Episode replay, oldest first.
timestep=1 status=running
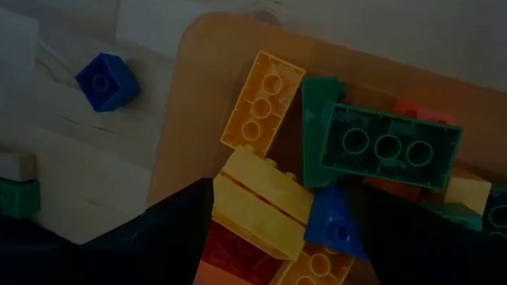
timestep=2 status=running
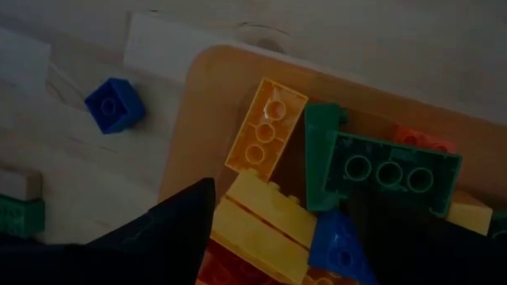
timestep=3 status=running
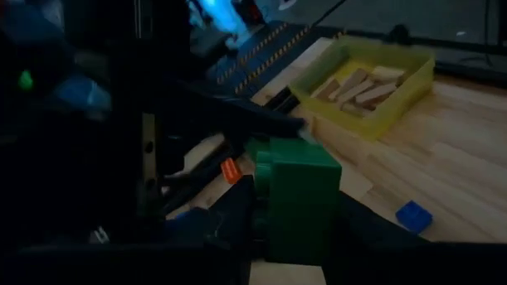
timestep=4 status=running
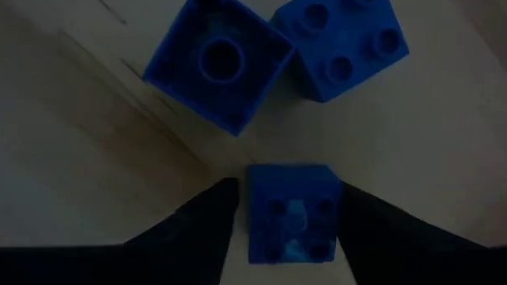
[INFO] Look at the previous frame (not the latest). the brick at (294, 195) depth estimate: 8 centimeters
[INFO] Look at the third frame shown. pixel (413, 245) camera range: 5 centimeters
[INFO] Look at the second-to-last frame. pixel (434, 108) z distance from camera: 47 centimeters
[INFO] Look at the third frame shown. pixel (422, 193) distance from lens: 39 centimeters
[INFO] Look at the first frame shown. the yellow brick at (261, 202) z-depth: 16 centimeters
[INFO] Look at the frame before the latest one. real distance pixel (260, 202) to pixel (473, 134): 46 centimeters
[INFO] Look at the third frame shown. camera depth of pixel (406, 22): 201 centimeters
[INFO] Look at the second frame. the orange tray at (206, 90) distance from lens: 21 centimeters
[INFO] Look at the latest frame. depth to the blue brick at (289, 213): 9 centimeters
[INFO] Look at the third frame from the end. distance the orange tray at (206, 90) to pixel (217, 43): 4 centimeters
